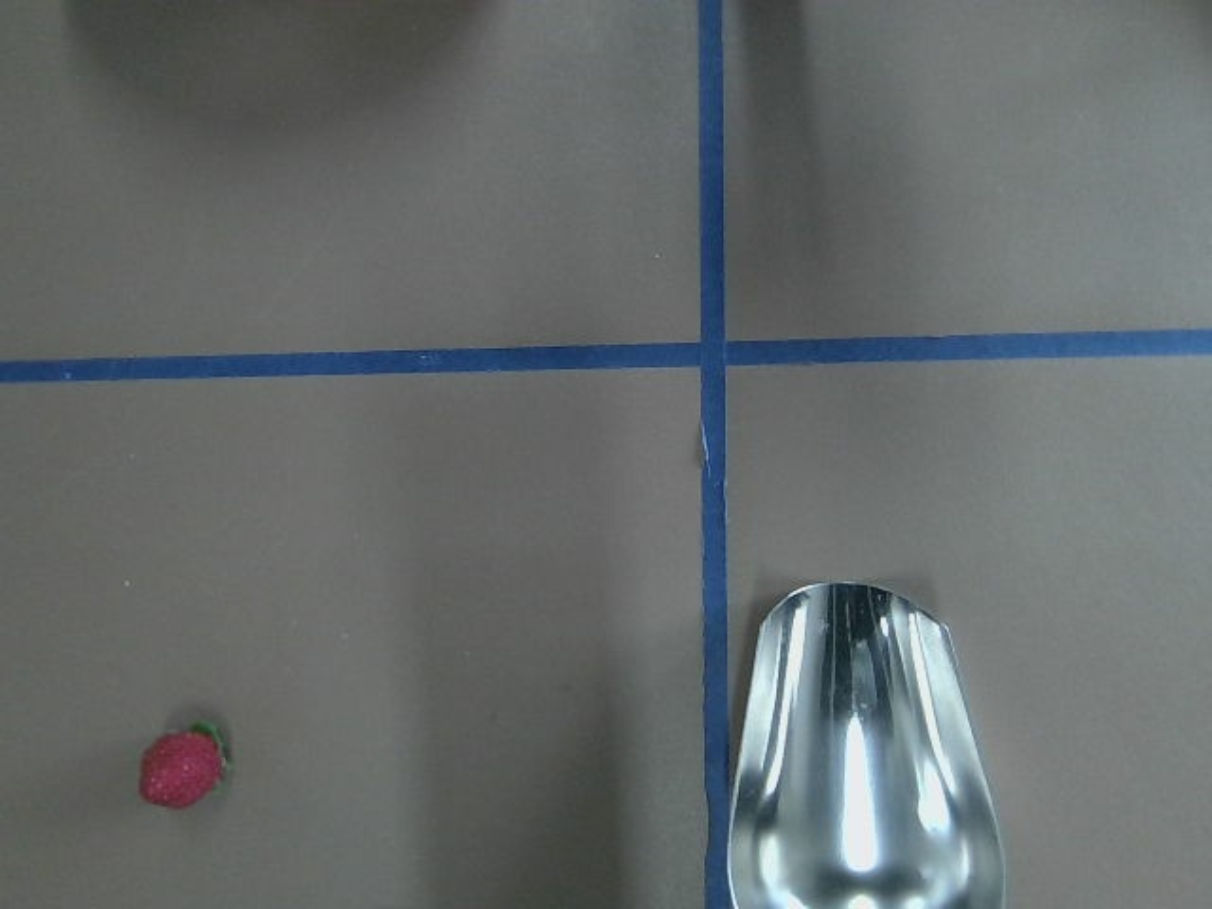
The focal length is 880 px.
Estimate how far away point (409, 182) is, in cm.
37.7
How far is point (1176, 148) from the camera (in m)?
0.344
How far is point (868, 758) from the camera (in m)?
0.333
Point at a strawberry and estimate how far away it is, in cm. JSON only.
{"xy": [184, 769], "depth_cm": 35.8}
